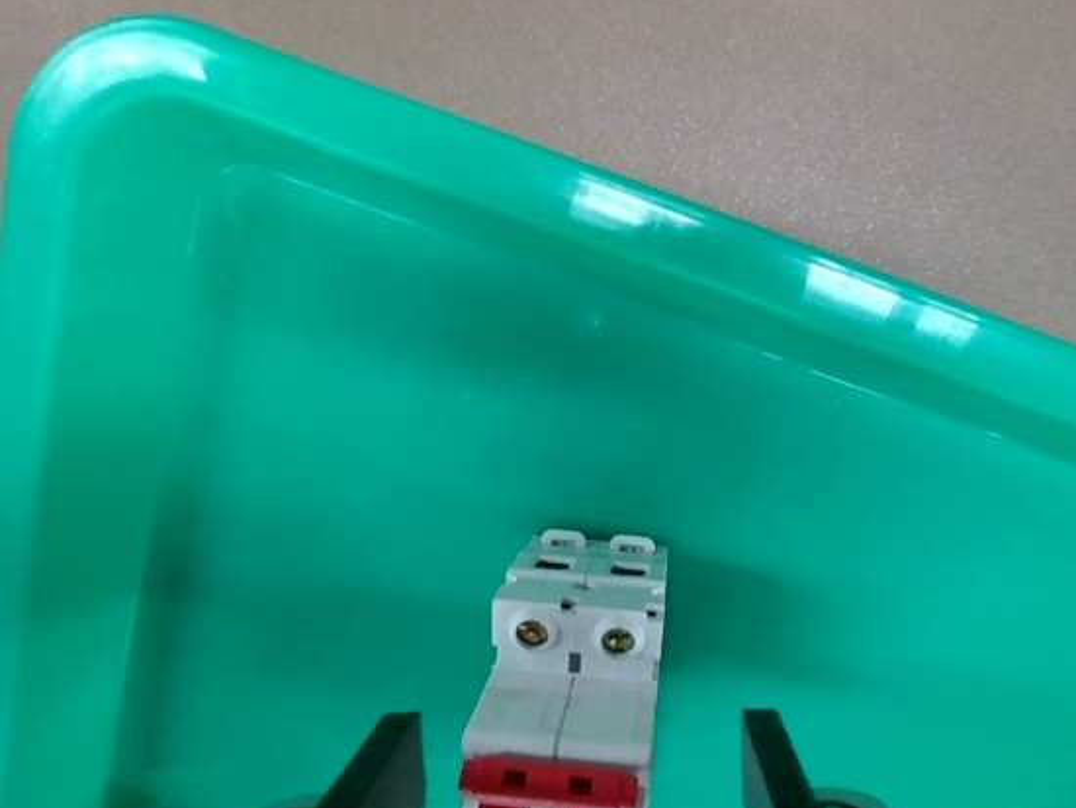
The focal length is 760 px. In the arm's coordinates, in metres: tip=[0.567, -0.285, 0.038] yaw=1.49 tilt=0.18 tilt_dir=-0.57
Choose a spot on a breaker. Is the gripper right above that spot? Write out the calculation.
Breaker: at (564, 771)
Going straight down, the gripper lands at: (580, 740)
Error right in the image ≈ 0.001 m
Error up in the image ≈ 0.014 m (measured parallel to the ground, though from here the point appears below the landing spot)
Image right, in the arm's axes = (cos(yaw), sin(yaw)) = (cos(1.49), sin(1.49)) = (0.081, 0.997)
Image up, in the arm's axes = (-sin(yaw), cos(yaw)) = (-0.997, 0.081)
Move = error right × image right + error up × image up = 0.001 × (0.081, 0.997) + 0.014 × (-0.997, 0.081) = (-0.014, 0.002) m
Goal = tip + move = (0.567, -0.285) + (-0.014, 0.002) = (0.553, -0.283) m
Length of the move = √((-0.014)² + 0.002²) = 0.014 m
Lined up (within 0.02 m)? 0.014 < 0.02, so yes
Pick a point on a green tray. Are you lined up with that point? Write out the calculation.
Green tray: at (296, 384)
Going straight down, the gripper lands at: (580, 740)
Error right in the image ≈ -0.076 m
Error up in the image ≈ 0.070 m
Image right, in the arm's axes = (cos(yaw), sin(yaw)) = (cos(1.49), sin(1.49)) = (0.081, 0.997)
Image up, in the arm's axes = (-sin(yaw), cos(yaw)) = (-0.997, 0.081)
Move = error right × image right + error up × image up = -0.076 × (0.081, 0.997) + 0.070 × (-0.997, 0.081) = (-0.076, -0.070) m
Goal = tip + move = (0.567, -0.285) + (-0.076, -0.070) = (0.491, -0.355) m
Length of the move = √((-0.076)² + (-0.070)²) = 0.103 m
Lined up (within 0.02 m)? 0.103 ≥ 0.02, so no
